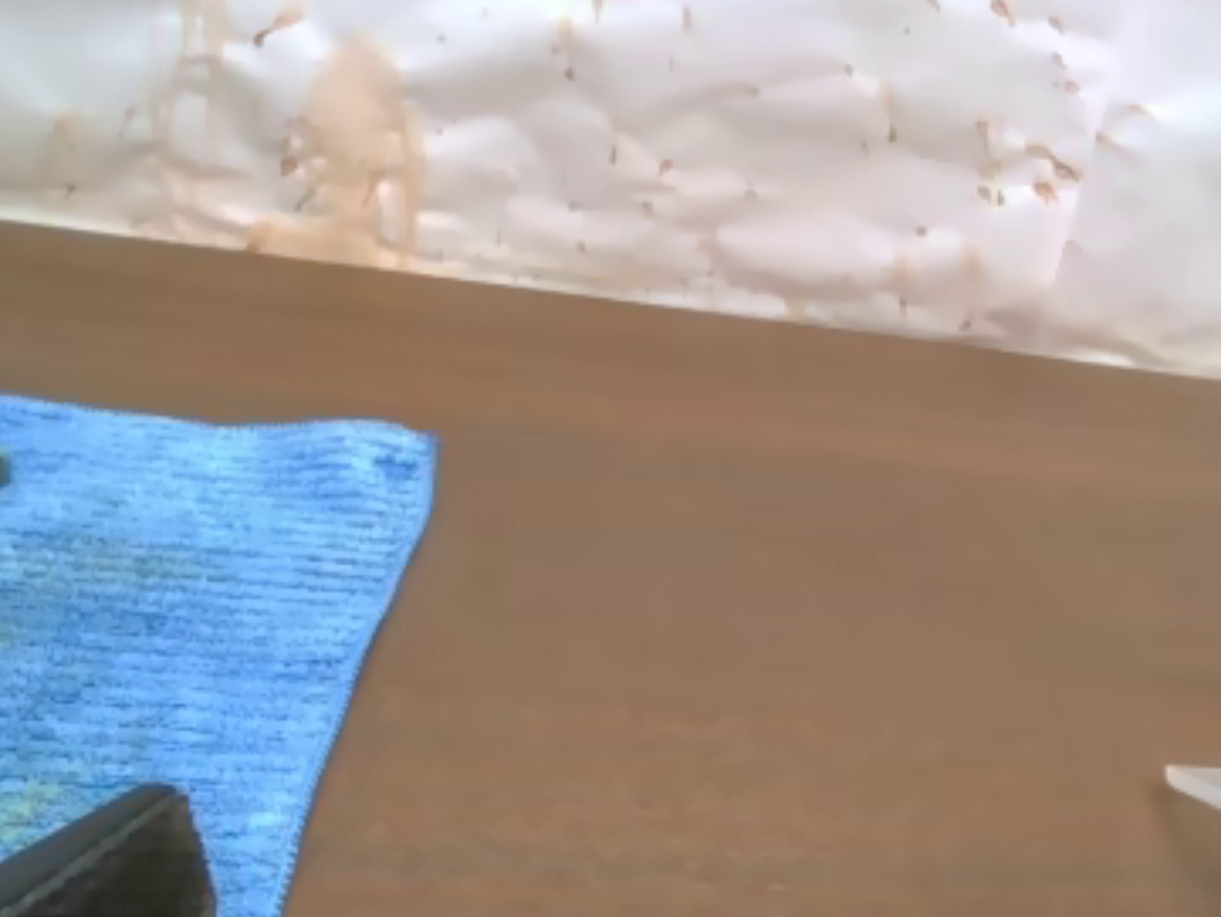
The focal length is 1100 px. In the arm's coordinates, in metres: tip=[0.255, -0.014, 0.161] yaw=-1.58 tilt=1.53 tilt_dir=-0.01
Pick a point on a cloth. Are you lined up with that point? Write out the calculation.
Cloth: pixel (123, 647)
Spot straight below the gripper: below the picture
Offset right in the picture ≈ -0.162 m
Offset up in the picture ≈ 0.180 m
Picture right, in the arm's axes = (cos(yaw), sin(yaw)) = (cos(-1.58), sin(-1.58)) = (-0.009, -1.000)
Picture up, in the arm's axes = (-sin(yaw), cos(yaw)) = (1.000, -0.009)
Move = offset right × picture right + offset up × picture up = -0.162 × (-0.009, -1.000) + 0.180 × (1.000, -0.009) = (0.181, 0.160) m
Goal = tip + move = (0.255, -0.014) + (0.181, 0.160) = (0.436, 0.146) m
Length of the move = √(0.181² + 0.160²) = 0.242 m
Lined up (within 0.02 m)? 0.242 ≥ 0.02, so no
